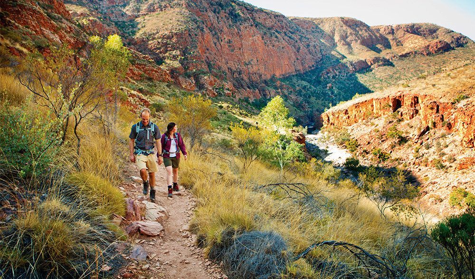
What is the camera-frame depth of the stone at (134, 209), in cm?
305.9
